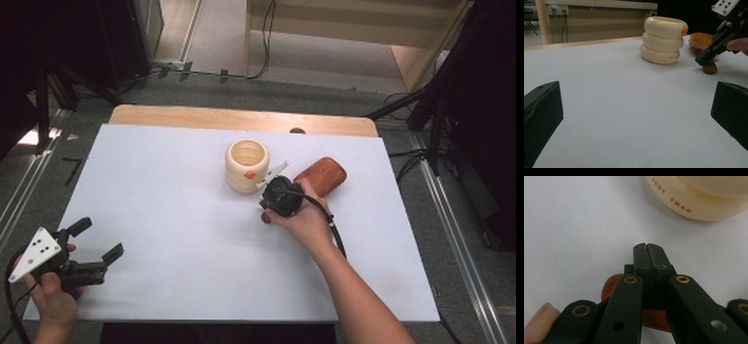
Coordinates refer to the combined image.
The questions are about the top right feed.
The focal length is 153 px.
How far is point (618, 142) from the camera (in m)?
0.172
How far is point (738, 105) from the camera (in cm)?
7.6
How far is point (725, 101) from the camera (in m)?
0.084
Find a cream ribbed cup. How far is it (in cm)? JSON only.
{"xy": [662, 40], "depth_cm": 34.4}
